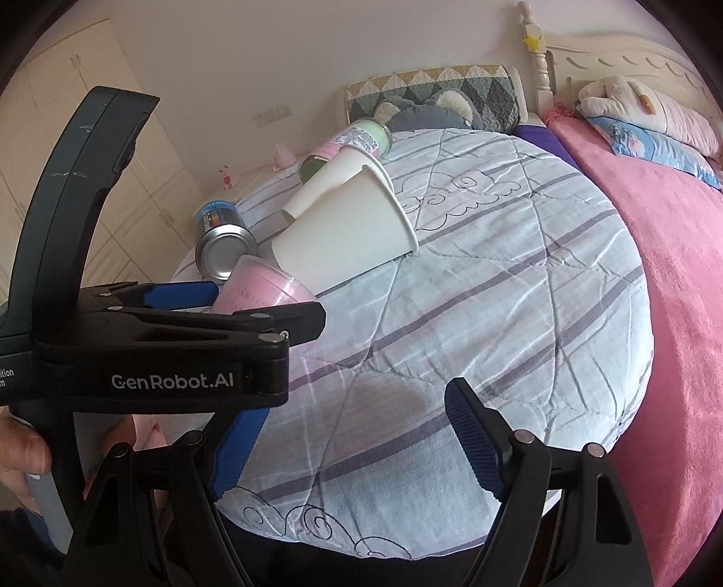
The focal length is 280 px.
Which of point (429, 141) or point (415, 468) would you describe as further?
point (429, 141)

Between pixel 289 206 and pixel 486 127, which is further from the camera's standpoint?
pixel 486 127

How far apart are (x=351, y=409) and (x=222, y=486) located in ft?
0.29

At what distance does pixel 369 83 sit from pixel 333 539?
1.29 m

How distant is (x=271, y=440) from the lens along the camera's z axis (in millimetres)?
144

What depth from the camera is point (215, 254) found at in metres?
0.24

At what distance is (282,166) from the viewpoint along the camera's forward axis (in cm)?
128.7

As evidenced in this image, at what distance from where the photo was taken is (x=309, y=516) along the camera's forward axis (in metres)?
0.11

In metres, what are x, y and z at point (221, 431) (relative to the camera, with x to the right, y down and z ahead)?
(-0.042, 0.038, 0.073)

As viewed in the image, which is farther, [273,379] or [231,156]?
[231,156]

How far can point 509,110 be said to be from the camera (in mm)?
675

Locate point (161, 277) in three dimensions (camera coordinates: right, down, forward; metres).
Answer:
(-1.406, -0.238, 1.653)

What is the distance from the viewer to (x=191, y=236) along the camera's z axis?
72.23 inches

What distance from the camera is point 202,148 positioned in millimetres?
1485

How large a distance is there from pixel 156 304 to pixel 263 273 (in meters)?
0.08

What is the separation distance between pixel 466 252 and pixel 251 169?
1.79 metres

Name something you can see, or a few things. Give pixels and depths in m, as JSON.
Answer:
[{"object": "pink cup", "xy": [262, 289], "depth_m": 0.150}]

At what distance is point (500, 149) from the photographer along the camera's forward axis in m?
0.29
